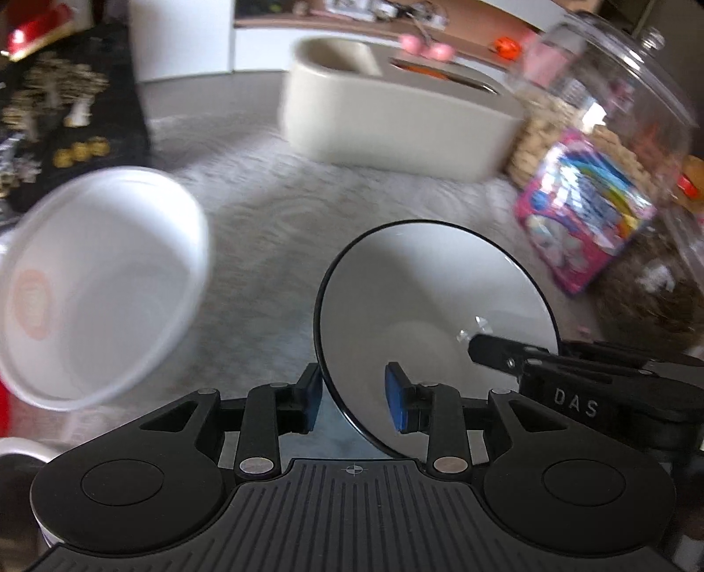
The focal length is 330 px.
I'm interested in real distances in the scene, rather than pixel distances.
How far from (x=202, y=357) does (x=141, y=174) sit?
12.5 cm

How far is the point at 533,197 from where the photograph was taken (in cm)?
30.1

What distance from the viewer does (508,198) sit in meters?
0.330

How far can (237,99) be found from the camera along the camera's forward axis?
1.039 metres

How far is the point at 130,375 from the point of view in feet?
0.376

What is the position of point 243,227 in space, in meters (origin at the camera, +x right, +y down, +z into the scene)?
(-0.089, -0.052, 0.254)

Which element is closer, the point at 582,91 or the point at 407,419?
the point at 407,419

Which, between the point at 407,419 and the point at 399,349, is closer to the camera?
the point at 407,419

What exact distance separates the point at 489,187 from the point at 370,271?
0.243 meters

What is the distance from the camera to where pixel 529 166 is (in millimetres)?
313

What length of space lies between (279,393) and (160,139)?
0.336 metres

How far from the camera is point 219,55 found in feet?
3.465

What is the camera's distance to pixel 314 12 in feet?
3.522

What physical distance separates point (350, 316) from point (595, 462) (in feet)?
0.421

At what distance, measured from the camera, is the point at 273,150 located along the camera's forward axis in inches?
12.11

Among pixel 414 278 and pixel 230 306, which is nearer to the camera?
pixel 414 278

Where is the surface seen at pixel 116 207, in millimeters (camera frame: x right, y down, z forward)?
(-150, -53, 164)

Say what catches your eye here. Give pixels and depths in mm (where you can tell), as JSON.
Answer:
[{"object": "clear glass jar", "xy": [616, 131]}, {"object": "beige toaster-like box", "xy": [395, 114], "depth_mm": 253}, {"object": "larger white bowl", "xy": [95, 286], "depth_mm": 201}]
